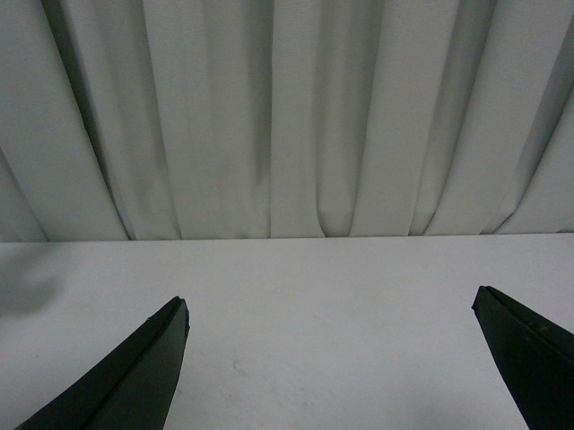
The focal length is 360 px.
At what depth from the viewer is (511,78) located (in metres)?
0.430

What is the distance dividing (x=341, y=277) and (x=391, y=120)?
0.226 m

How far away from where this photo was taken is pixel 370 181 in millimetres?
519

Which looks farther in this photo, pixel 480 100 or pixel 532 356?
pixel 480 100

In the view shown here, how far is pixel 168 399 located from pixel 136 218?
1.692ft

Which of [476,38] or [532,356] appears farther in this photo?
[476,38]

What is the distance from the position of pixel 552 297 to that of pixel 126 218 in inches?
24.74

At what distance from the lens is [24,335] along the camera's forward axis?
0.427 meters

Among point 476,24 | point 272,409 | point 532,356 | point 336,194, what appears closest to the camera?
point 532,356

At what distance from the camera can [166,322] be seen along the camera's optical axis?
8.6cm

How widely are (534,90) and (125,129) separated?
52.4cm

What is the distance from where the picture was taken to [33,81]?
425 millimetres

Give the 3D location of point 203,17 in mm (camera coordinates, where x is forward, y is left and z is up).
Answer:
(390, 93, 222)

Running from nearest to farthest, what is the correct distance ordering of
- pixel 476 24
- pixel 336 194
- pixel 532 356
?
pixel 532 356, pixel 476 24, pixel 336 194

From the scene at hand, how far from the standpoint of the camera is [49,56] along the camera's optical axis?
417mm

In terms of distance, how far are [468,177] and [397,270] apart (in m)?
0.170

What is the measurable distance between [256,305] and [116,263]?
9.33 inches

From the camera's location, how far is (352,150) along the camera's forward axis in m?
0.504

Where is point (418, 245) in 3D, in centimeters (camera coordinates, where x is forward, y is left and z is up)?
(57.9, -21.3, -4.3)

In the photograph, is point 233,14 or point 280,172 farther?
point 280,172

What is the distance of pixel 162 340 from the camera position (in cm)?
8.2

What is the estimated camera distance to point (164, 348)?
0.272 ft

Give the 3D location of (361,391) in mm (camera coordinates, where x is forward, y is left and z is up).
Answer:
(359, -75, -175)
